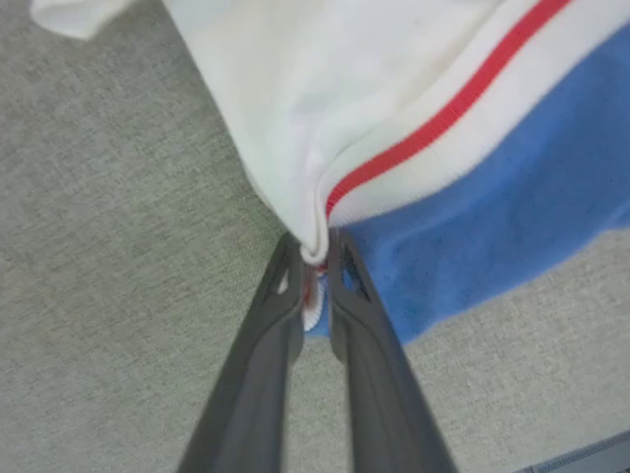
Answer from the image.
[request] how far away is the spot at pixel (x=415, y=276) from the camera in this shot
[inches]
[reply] Approximately 4.3 inches
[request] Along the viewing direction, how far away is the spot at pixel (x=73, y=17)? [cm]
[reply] Approximately 7.8 centimetres
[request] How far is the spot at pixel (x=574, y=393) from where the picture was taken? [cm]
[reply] Approximately 14.1 centimetres
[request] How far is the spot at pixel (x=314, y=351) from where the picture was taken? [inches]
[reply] Approximately 5.0 inches
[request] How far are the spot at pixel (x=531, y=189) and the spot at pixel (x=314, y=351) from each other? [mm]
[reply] Approximately 78 millimetres
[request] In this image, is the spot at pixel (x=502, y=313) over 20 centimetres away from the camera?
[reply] No
